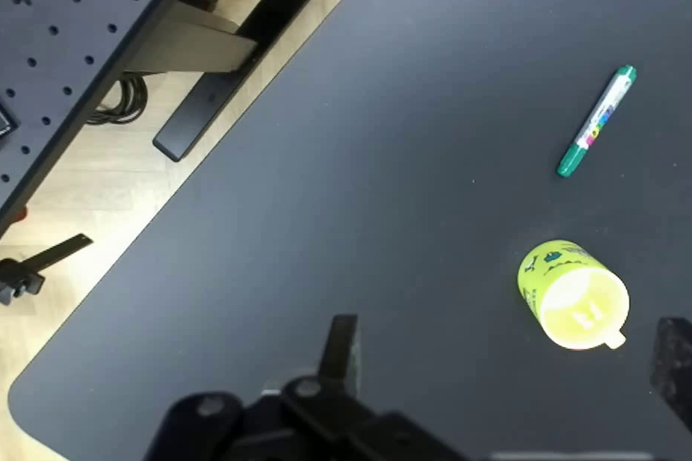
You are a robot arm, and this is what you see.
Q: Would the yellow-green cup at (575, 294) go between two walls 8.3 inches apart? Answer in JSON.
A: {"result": true}
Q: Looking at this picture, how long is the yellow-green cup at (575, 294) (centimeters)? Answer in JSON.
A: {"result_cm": 13.4}
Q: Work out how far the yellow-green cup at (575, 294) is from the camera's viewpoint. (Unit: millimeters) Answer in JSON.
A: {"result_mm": 601}
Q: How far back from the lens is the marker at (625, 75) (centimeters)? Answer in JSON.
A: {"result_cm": 53.4}
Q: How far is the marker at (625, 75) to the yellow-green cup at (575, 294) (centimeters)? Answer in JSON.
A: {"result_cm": 22.7}
